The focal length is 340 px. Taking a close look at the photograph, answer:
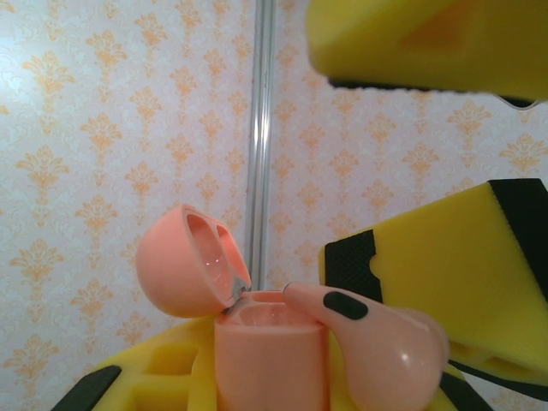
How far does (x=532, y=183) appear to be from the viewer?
0.11 metres

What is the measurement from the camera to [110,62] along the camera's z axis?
1.635 feet

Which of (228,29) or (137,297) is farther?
(228,29)

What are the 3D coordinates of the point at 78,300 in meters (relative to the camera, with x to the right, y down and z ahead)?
(-0.271, 0.134, 0.473)

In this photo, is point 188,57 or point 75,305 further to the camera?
point 188,57

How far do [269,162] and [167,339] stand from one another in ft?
2.29

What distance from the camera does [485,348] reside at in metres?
0.09

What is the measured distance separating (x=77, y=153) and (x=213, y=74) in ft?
1.02

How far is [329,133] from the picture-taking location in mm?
673

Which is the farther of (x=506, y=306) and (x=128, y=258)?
(x=128, y=258)

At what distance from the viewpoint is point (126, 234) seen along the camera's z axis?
1.732 ft

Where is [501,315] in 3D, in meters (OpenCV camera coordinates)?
(0.060, 0.028, 0.087)

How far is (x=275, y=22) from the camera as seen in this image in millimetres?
763

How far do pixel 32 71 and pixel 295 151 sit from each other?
0.47m

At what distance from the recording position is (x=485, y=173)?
1.681 feet

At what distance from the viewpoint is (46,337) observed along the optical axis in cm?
44.1

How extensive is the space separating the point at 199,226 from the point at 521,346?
0.275ft
